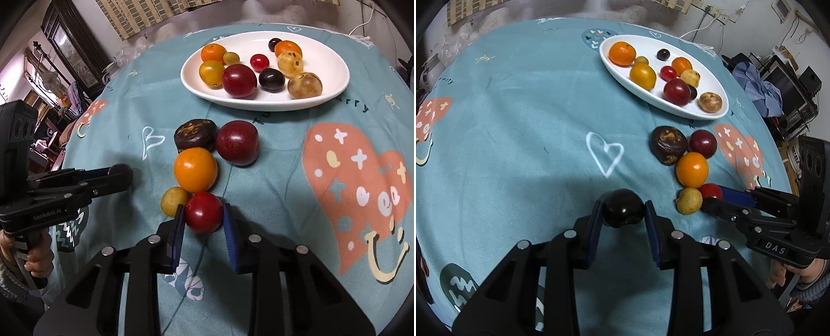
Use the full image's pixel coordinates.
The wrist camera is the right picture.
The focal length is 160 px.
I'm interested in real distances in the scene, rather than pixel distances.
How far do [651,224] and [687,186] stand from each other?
3.25 inches

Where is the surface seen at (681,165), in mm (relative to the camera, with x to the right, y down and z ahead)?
(61, 1, 157)

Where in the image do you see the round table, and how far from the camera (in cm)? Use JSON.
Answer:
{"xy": [519, 116], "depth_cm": 15.1}

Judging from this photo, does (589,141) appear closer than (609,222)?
No

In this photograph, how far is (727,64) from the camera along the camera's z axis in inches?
33.19

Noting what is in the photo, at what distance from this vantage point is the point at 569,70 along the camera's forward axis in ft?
0.662

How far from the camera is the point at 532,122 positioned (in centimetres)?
15.3

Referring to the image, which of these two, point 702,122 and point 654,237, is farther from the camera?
point 702,122

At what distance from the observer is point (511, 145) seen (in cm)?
13.6

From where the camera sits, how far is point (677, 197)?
0.162 m

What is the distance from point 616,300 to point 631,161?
0.141 metres

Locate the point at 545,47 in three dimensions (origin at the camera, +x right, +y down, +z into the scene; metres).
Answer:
(-0.150, -0.226, 0.218)

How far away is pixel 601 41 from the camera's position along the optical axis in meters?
0.264

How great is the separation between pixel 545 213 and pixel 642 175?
0.101 meters

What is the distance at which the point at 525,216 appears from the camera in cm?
11.6

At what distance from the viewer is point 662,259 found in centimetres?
6.5

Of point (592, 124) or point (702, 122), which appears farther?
point (702, 122)

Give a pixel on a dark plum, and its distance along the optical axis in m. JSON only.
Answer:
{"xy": [623, 211], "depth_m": 0.108}

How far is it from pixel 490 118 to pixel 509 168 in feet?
0.257
